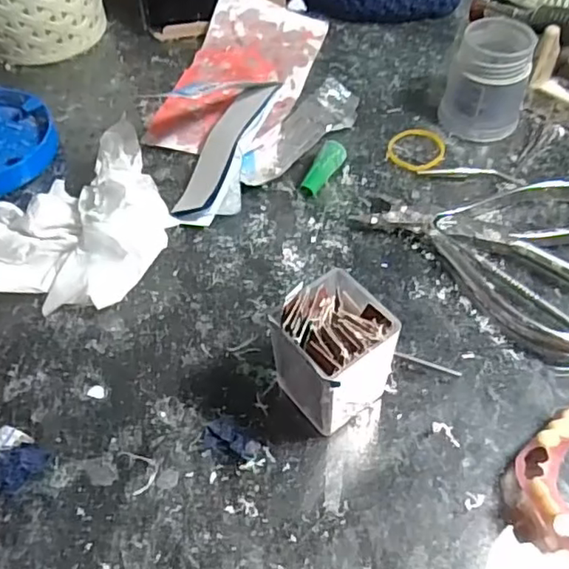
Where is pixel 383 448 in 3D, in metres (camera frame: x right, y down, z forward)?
(0.038, 0.063, 0.227)

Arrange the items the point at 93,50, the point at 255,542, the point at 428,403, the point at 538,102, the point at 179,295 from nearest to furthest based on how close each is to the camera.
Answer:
1. the point at 255,542
2. the point at 428,403
3. the point at 179,295
4. the point at 538,102
5. the point at 93,50

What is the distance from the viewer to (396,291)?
272mm

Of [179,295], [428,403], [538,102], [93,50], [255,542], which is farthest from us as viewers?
[93,50]

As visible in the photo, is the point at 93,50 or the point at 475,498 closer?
the point at 475,498

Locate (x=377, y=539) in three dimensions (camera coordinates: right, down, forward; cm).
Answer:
(3.3, 8.9, 20.8)

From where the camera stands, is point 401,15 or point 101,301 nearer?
point 101,301

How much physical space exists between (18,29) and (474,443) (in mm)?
348

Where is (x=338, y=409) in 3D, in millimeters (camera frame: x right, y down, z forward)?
(21, 49, 235)

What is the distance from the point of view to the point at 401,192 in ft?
1.018

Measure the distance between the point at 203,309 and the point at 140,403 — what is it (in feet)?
0.167

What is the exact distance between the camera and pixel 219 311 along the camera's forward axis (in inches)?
10.47

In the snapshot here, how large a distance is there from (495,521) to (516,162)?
0.628 ft

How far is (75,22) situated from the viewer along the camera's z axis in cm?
37.5

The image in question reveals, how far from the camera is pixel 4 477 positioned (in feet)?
0.715

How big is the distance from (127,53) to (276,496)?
0.306m

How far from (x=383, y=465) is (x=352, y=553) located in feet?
0.110

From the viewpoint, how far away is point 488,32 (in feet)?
1.043

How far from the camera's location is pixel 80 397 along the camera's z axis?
24.1 centimetres

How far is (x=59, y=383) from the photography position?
246mm

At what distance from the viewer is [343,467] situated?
22.2 centimetres

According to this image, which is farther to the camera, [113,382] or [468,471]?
[113,382]

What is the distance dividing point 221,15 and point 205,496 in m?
0.308
